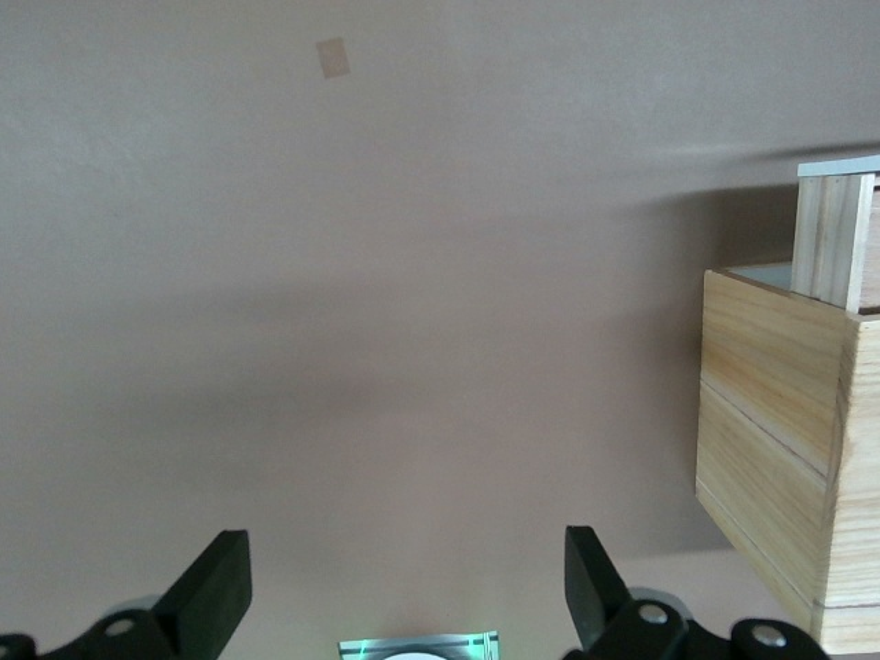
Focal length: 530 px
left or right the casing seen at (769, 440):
Right.
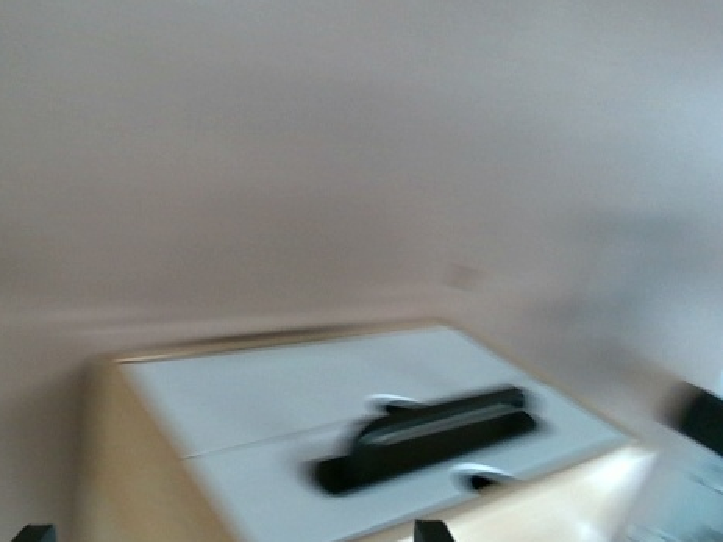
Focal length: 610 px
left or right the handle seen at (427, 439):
Right.
